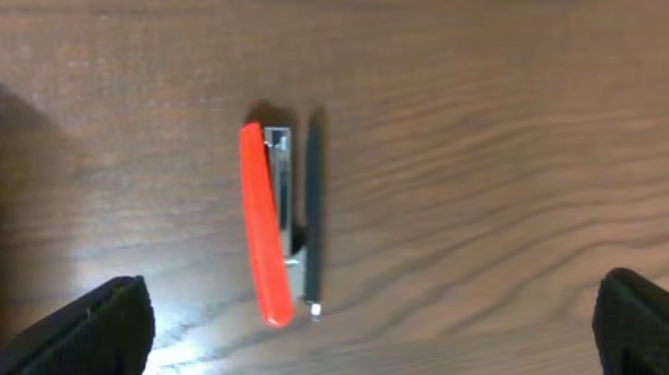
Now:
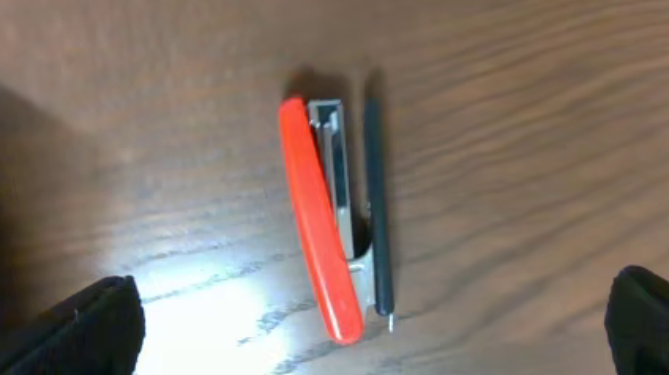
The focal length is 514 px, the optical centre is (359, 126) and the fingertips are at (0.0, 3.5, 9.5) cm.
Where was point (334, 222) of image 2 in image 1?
[277, 225]
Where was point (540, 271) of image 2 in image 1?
[440, 281]
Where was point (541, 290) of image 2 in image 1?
[440, 297]
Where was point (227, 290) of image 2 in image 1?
[180, 280]
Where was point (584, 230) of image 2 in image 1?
[476, 249]
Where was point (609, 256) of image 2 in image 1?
[495, 271]
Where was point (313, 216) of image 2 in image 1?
[260, 219]
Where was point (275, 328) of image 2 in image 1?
[217, 316]
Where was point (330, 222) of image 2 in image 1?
[273, 225]
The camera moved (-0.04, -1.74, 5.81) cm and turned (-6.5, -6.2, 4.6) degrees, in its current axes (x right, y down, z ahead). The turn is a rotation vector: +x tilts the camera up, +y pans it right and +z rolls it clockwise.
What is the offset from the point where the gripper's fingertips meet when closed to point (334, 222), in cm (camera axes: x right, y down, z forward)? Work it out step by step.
Same point in image 1: (277, 225)
Lens distortion: small
Corrected for the turn = (277, 225) rotated by (6.5, 6.2, -4.6) degrees = (340, 169)
Disparity in y = 169 - 222 = -53 px
Pixels from centre = 169 - 126 = 43 px
Depth = (focal length · move down - pixels from centre · move ahead) / disparity = (514 · (-1.74) - 43 · 5.81) / (-53) = (-894.36 - 249.83) / (-53) = -1144.19 / (-53) = 21.6 cm
Right of the camera = (x - centre x) · depth / focal length = (334 - 359) · 21.6 / 514 = -1.1 cm
Down from the camera = (y - centre y) · depth / focal length = (222 - 126) · 21.6 / 514 = 4.0 cm
Offset = (right, down, depth) - fingertips = (-1.1, 4.0, 21.6) - (0.0, 3.5, 9.5) = (-1.1, 0.5, 12.1) cm
Would the fingertips close on that exact spot? no
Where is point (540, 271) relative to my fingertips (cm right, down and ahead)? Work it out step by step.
Same point in image 1: (440, 281)
Lens distortion: small
Corrected for the turn = (440, 281) rotated by (6.5, 6.2, -4.6) degrees = (505, 213)
Disparity in y = 213 - 271 = -58 px
Pixels from centre = 213 - 126 = 87 px
Depth = (focal length · move down - pixels from centre · move ahead) / disparity = (514 · (-1.74) - 87 · 5.81) / (-58) = (-894.36 - 505.47) / (-58) = -1399.83 / (-58) = 24.1 cm
Right of the camera = (x - centre x) · depth / focal length = (540 - 359) · 24.1 / 514 = 8.5 cm
Down from the camera = (y - centre y) · depth / focal length = (271 - 126) · 24.1 / 514 = 6.8 cm
Offset = (right, down, depth) - fingertips = (8.5, 6.8, 24.1) - (0.0, 3.5, 9.5) = (8.5, 3.3, 14.6) cm
Would the fingertips close on that exact spot? no
